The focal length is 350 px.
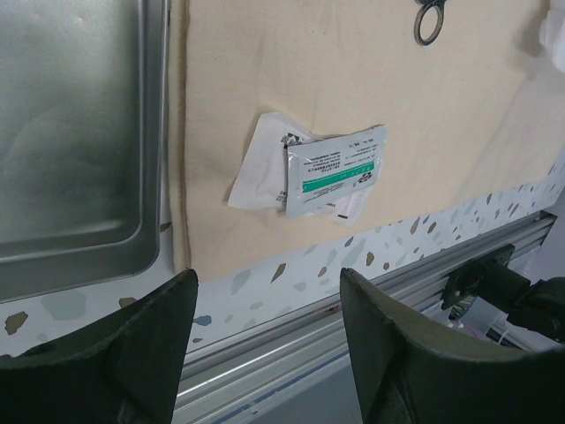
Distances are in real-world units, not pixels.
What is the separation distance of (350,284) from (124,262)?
107 millimetres

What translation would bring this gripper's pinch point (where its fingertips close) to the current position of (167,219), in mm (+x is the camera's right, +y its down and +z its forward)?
(-58, -22, 39)

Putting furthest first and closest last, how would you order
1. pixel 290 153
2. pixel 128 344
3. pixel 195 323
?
pixel 195 323
pixel 290 153
pixel 128 344

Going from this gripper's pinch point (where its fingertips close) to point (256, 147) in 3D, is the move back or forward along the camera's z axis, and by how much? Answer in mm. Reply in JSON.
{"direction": "forward", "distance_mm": 44}

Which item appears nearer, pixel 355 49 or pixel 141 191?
pixel 141 191

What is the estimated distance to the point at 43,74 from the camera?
0.129m

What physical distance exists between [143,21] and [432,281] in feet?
1.469

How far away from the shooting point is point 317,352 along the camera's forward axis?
0.362m

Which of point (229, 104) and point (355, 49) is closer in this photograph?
point (229, 104)

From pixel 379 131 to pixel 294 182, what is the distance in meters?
0.082

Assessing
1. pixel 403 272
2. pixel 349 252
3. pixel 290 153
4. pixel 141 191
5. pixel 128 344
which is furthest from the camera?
pixel 403 272

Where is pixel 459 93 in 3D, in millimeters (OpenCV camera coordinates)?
(148, -105, 295)

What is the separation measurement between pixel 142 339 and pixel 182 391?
0.684 ft

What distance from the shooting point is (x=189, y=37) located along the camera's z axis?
0.146 meters

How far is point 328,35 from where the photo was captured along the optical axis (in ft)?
0.624

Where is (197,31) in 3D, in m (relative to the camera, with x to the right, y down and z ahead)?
(-0.039, -0.079, 0.147)

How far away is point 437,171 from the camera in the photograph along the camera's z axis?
0.333 metres

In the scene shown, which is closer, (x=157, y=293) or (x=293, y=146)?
(x=157, y=293)

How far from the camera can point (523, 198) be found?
1.780 ft

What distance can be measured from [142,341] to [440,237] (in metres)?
0.396

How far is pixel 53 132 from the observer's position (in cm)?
13.9

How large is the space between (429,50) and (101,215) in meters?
0.241

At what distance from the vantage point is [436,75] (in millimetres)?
264

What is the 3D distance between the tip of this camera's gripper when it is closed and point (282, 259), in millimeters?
113

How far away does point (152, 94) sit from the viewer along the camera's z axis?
151 millimetres

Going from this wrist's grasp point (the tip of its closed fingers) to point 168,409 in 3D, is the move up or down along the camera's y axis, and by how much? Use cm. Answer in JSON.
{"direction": "down", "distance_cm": 3.7}

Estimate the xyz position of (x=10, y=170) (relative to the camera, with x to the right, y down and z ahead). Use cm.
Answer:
(-11.1, -1.8, 13.6)
